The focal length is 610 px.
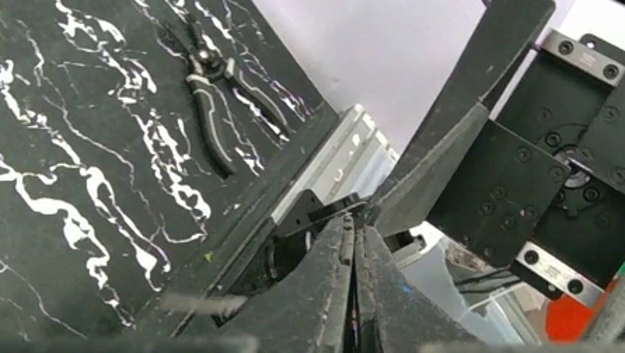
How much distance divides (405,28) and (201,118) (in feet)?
0.903

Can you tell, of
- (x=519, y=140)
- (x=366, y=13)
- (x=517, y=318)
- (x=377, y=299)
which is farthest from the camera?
(x=517, y=318)

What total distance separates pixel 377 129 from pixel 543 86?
0.583m

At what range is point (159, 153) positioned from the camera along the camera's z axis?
1.797 ft

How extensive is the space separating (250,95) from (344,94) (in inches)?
6.93

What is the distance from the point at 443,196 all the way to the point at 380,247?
12.5cm

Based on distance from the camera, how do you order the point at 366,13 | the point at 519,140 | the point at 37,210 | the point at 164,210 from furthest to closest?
the point at 366,13 → the point at 164,210 → the point at 37,210 → the point at 519,140

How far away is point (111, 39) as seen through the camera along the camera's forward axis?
0.555 meters

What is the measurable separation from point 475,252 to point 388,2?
523 millimetres

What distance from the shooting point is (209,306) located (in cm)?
53.0

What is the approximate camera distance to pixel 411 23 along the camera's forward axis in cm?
70.8

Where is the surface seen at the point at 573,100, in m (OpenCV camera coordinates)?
(0.104, -0.030, 0.232)

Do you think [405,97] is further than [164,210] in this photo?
Yes

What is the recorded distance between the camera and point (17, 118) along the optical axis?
0.464 metres

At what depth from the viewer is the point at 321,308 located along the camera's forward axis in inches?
3.60

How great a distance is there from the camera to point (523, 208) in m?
0.228

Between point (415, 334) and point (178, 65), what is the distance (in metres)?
0.559

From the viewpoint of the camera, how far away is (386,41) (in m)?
0.734

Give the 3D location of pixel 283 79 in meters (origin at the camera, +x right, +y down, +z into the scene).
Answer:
(-0.032, -0.116, 0.722)

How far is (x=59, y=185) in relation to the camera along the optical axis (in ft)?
1.539

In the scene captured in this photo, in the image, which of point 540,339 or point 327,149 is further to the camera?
point 540,339

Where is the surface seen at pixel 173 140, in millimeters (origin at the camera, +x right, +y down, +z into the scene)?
(-126, -33, 564)

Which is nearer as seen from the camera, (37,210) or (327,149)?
(37,210)
